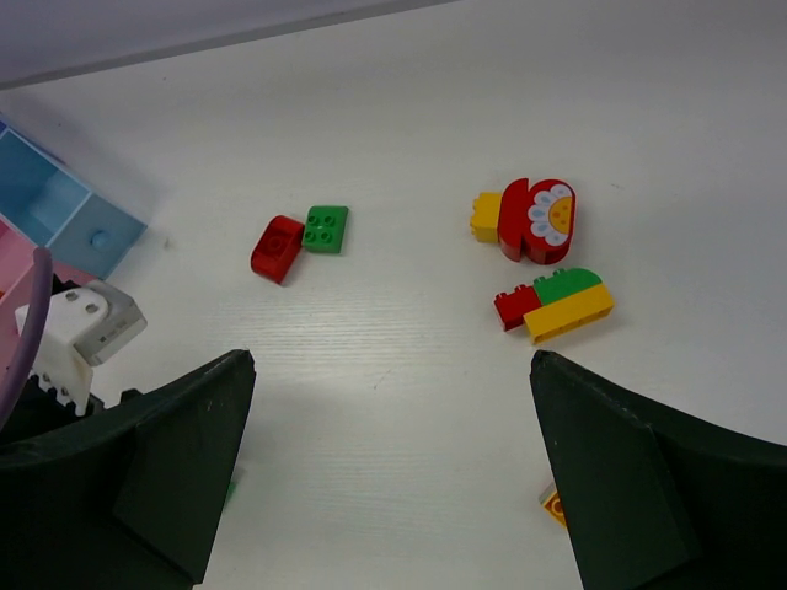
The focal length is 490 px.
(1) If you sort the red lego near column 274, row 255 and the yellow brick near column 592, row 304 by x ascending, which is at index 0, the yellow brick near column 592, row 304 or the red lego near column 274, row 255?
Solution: the red lego
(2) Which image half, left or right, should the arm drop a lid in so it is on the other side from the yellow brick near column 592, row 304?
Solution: left
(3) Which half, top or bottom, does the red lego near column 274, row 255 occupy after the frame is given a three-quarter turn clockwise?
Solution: bottom
